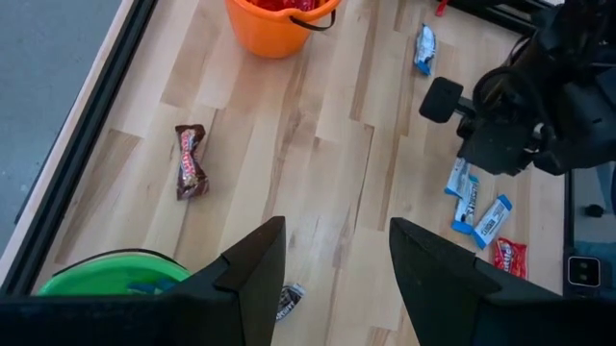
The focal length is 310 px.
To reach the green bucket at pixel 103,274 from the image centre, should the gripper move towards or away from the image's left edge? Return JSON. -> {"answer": "towards"}
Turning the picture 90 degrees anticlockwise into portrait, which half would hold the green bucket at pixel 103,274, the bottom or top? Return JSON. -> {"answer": "bottom"}
